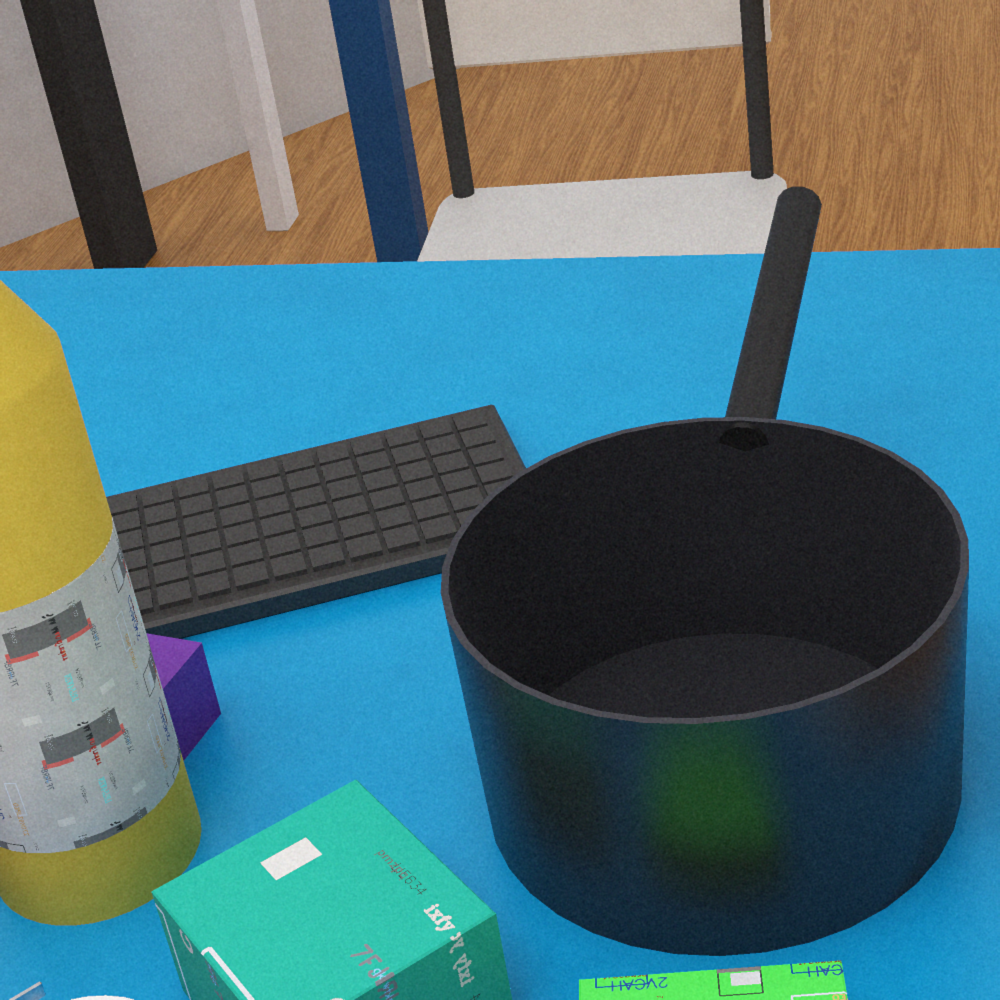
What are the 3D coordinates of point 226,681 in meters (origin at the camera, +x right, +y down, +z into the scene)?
(-0.128, 0.085, 0.891)

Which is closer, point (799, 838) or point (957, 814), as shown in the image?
point (799, 838)

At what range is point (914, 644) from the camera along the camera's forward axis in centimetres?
66.4

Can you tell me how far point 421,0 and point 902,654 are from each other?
1790mm

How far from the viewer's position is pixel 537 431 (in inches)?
41.05

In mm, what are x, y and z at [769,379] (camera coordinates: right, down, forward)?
(116, -52, 823)

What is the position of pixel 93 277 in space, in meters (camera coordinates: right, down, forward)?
(-0.275, -0.150, 1.289)

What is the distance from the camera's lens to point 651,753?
0.656 m

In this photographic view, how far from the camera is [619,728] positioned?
654mm

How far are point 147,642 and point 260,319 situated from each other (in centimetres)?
47.8

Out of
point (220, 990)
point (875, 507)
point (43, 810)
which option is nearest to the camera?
point (220, 990)

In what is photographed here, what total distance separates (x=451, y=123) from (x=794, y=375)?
1400 millimetres

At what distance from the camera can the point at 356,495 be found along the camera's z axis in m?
0.983

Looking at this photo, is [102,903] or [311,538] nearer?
[102,903]

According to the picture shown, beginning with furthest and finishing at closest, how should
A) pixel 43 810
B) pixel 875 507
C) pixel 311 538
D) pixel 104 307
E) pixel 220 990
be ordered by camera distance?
1. pixel 104 307
2. pixel 311 538
3. pixel 875 507
4. pixel 43 810
5. pixel 220 990

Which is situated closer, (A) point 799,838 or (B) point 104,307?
(A) point 799,838

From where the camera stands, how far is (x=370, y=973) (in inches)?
25.65

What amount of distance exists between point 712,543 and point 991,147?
280.0 cm

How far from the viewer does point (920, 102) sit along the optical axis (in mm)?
3656

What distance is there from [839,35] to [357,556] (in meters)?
3.329

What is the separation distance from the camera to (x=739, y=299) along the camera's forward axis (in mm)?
1139

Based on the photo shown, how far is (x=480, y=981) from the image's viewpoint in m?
0.678

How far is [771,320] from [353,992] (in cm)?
36.2
